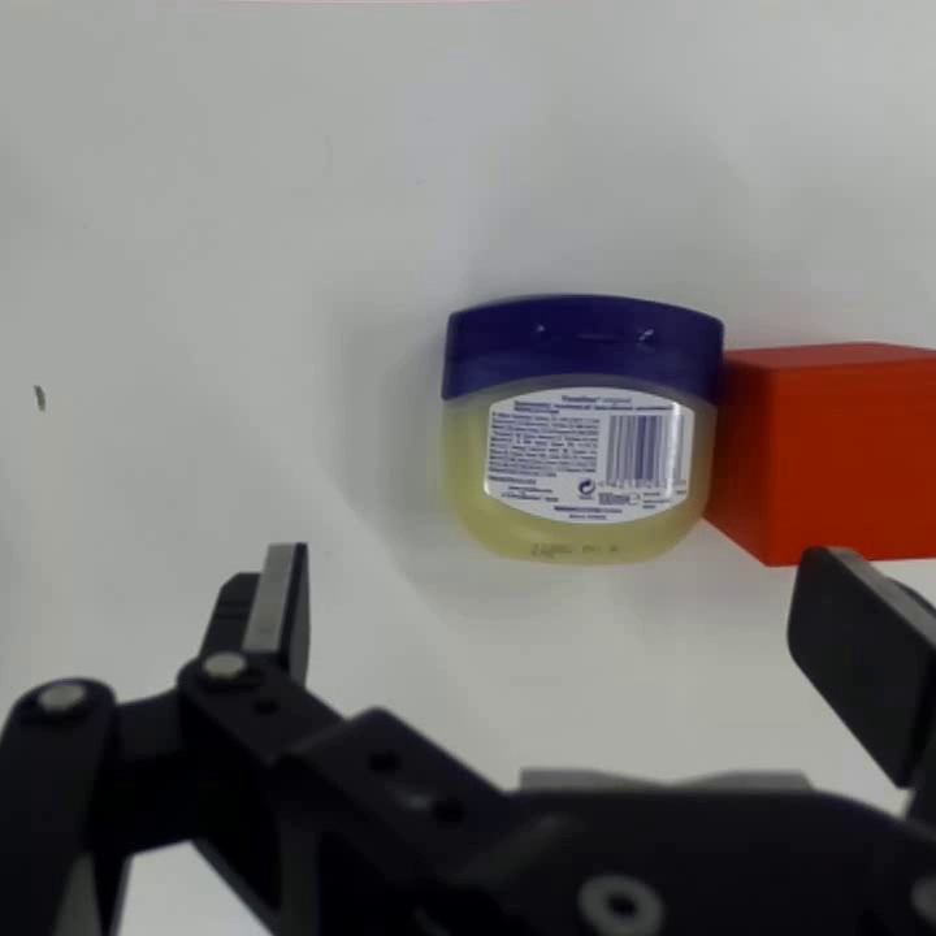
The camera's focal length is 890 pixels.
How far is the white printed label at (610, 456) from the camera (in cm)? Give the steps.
Actual span ≈ 5.1 cm
Edges: (487, 448), (691, 462)
Span in the image = √((691 − 487)² + (462 − 448)²) = 204 px
Distance from the camera = focal length × actual span ÷ span in the image = 890 × 5.1 ÷ 204 = 22.2 cm
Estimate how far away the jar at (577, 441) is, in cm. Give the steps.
Actual span ≈ 6.8 cm
Edges: (569, 563), (587, 295)
Span in the image = √((587 − 569)² + (563 − 295)²) = 269 px
Distance from the camera = focal length × actual span ÷ span in the image = 890 × 6.8 ÷ 269 = 22.5 cm
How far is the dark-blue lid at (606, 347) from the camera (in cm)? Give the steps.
Actual span ≈ 6.9 cm
Edges: (445, 346), (722, 349)
Span in the image = √((722 − 445)² + (349 − 346)²) = 277 px
Distance from the camera = focal length × actual span ÷ span in the image = 890 × 6.9 ÷ 277 = 22.2 cm
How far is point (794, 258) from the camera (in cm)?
25.1
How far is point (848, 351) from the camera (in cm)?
23.5
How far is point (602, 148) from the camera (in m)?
0.247
